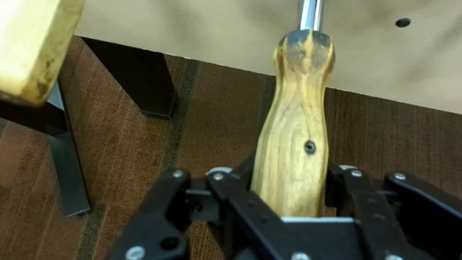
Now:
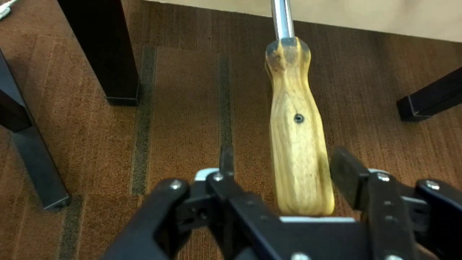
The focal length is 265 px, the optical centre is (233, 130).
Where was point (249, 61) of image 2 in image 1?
hidden
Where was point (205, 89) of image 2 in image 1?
[244, 109]
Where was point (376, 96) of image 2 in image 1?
[449, 145]
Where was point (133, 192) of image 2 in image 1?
hidden
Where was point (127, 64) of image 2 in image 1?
[159, 87]
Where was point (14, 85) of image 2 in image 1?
[58, 87]
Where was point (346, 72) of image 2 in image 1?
[416, 110]
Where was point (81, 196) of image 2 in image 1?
[103, 206]
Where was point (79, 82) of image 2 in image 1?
[119, 87]
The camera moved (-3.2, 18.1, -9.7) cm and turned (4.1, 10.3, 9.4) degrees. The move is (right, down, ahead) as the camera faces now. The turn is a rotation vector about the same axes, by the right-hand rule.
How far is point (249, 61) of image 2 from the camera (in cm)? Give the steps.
Same point in image 1: hidden, so can't triangulate
Estimated depth ≈ 123.5 cm
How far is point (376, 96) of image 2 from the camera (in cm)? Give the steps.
Same point in image 1: (449, 145)
Lens distortion: small
With the camera's turn undone = (449, 145) rotated by (-4.1, -10.3, -9.4) degrees = (381, 133)
Parallax in y = 133 − 96 = 37 px
Pixels from centre = 133 − 130 = 3 px
Depth = (focal length × move down − pixels from centre × move ahead) / parallax = (265 × 18.1 − 3 × (-9.7)) / 37 = (4796.5 − (-29.1)) / 37 = 4825.6 / 37 = 130.4 cm
